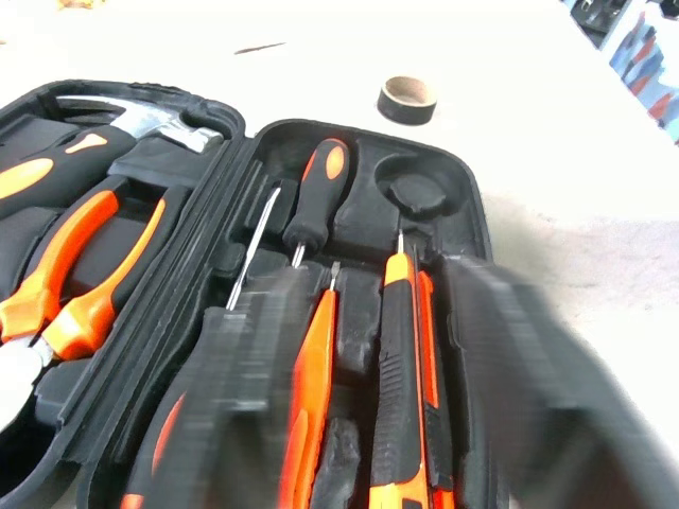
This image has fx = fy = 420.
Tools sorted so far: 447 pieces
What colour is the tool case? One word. Black
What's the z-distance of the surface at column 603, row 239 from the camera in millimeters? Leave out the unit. 277
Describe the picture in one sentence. An open black case of orange and black hand tools lies on a pale surface, with a small roll of tape behind it and blurry dark gripper fingers in the foreground.
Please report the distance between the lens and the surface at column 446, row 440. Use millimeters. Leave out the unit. 158
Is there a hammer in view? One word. Yes
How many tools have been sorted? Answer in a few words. 447 pieces
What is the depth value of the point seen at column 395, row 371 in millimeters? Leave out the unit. 165
